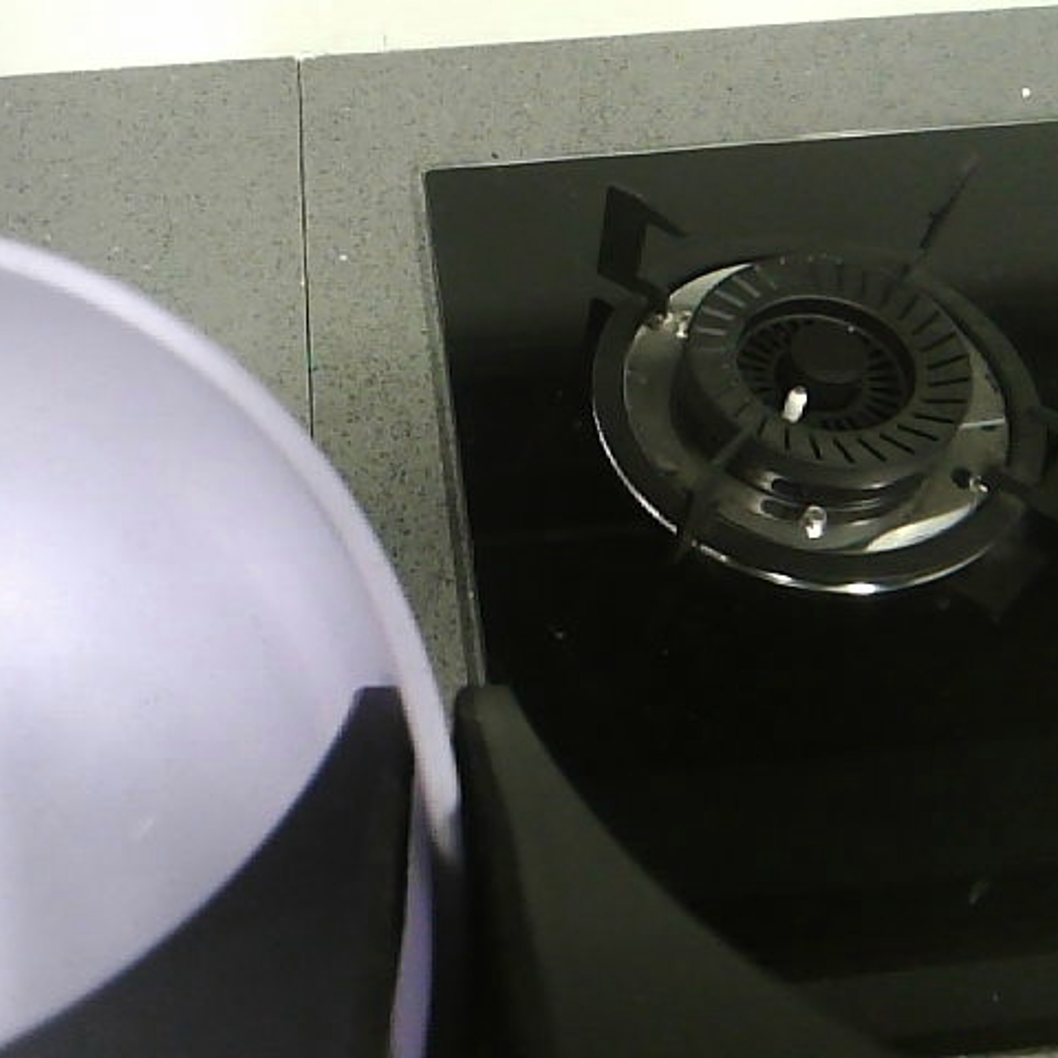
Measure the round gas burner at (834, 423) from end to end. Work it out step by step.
Actual span ≈ 16.2 cm
Opposite edges: (593, 394), (1009, 444)
Span in pixels = sqrt((1009 - 593)^2 + (444 - 394)^2) = 419 px
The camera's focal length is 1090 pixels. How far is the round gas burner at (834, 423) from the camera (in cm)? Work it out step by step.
Depth = focal length * actual span / span in pixels = 1090 * 16.2 / 419 = 42.1 cm
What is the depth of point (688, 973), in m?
0.068
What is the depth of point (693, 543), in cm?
41.2
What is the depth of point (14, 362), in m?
0.140
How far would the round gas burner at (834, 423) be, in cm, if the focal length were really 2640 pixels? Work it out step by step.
Depth = focal length * actual span / span in pixels = 2640 * 16.2 / 419 = 102.1 cm
